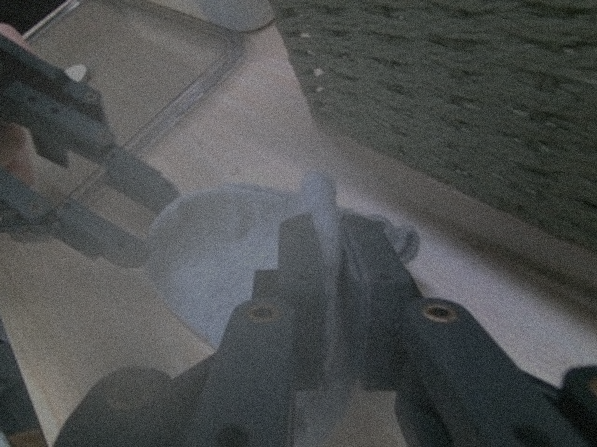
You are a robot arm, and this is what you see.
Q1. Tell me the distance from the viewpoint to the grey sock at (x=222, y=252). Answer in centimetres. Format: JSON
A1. {"estimate_cm": 17.9}

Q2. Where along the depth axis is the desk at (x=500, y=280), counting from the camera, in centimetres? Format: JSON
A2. {"estimate_cm": 15.1}

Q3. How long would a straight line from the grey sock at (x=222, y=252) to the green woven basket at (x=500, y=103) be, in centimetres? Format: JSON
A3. {"estimate_cm": 12.1}

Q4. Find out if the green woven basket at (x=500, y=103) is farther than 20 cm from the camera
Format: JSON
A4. {"estimate": false}

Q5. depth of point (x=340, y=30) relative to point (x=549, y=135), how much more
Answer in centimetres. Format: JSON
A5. {"estimate_cm": 3.4}

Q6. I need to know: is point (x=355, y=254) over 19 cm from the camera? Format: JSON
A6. {"estimate": false}

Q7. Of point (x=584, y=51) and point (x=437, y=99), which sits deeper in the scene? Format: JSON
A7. {"estimate": "point (x=437, y=99)"}

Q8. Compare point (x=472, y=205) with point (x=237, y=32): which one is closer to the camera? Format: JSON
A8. {"estimate": "point (x=472, y=205)"}

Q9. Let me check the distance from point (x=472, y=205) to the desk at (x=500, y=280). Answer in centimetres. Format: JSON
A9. {"estimate_cm": 3.4}

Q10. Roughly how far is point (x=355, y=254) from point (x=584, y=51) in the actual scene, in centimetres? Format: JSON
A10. {"estimate_cm": 7.5}

